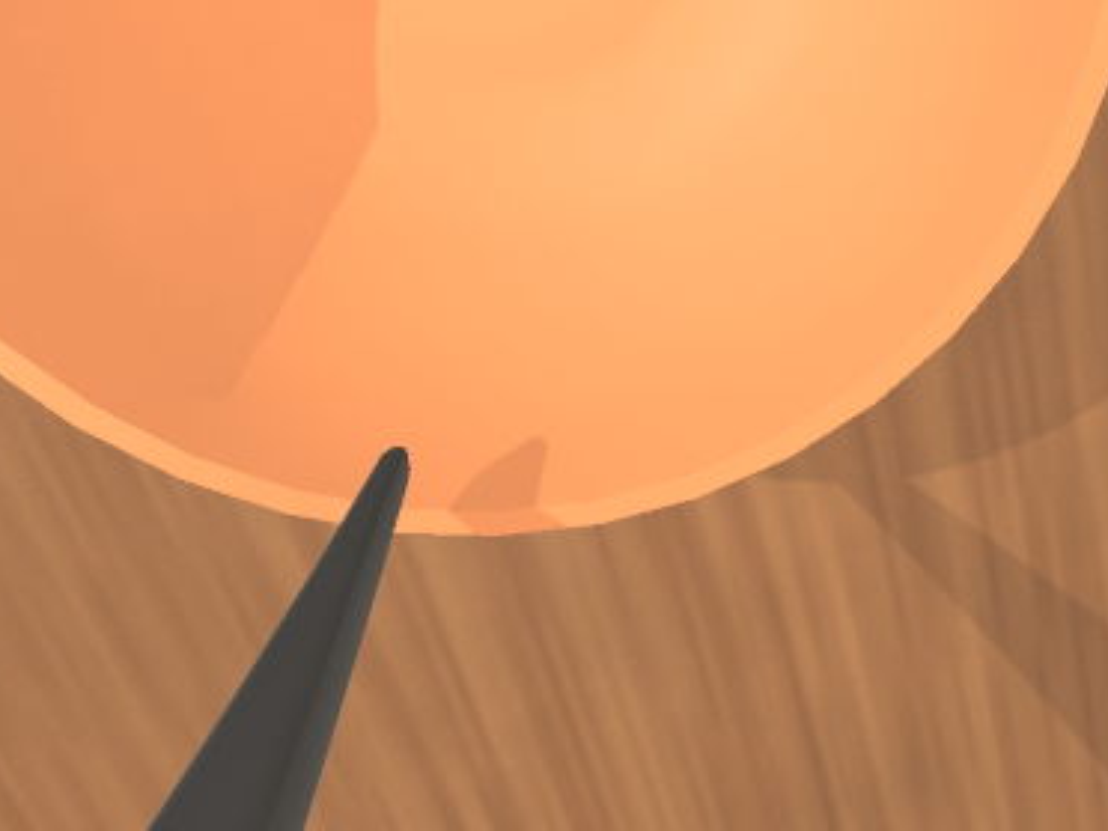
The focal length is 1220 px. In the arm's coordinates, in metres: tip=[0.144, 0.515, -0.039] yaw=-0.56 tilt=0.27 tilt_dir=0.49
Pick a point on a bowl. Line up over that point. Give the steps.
Bowl: pixel (454, 93)
Going straight down, the gripper lands at: (831, 428)
Gap right in the image ≈ -0.042 m
Gap up in the image ≈ 0.027 m
Image right, in the arm's axes = (cos(yaw), sin(yaw)) = (cos(-0.56), sin(-0.56)) = (0.847, -0.531)
Image up, in the arm's axes = (-sin(yaw), cos(yaw)) = (0.531, 0.847)
Move = gap right * image right + gap up * image up = -0.042 * (0.847, -0.531) + 0.027 * (0.531, 0.847) = (-0.021, 0.045) m
Target = tip + move = (0.144, 0.515) + (-0.021, 0.045) = (0.123, 0.560) m
Length of the move = sqrt((-0.021)^2 + 0.045^2) = 0.050 m
Lined up before the move (within 0.02 m)? 0.050 >= 0.02, so no
